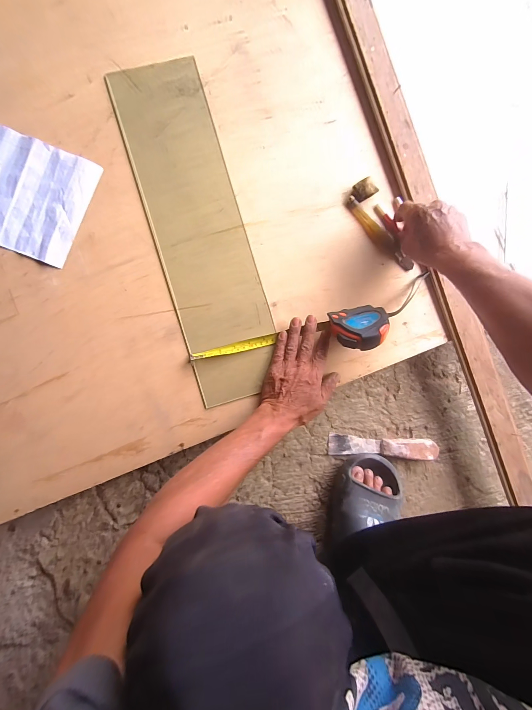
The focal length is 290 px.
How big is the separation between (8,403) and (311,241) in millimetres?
552

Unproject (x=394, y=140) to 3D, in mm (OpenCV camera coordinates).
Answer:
(217, -361, 487)

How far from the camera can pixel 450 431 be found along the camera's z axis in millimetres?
558

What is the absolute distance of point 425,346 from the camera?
1.668ft

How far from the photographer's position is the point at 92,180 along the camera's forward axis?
46.0cm

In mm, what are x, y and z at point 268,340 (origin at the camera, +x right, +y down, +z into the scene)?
(4, -25, 483)

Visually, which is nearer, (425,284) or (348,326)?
(348,326)

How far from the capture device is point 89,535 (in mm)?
500

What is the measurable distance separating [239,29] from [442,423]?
786 mm

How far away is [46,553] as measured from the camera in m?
0.492

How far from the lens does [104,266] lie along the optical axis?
0.462m

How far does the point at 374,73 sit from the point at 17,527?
0.979 m

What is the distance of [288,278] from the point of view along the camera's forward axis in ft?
1.618

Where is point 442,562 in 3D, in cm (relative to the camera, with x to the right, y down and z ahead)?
(15.7, 18.5, 25.6)

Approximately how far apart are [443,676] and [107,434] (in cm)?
47.6

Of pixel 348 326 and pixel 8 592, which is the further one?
pixel 8 592

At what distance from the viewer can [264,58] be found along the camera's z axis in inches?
19.36

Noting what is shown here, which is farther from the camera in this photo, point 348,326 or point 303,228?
point 303,228

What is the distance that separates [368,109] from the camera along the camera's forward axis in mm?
497

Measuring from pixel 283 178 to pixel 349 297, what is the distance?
0.233 metres

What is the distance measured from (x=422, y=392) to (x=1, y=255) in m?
0.757
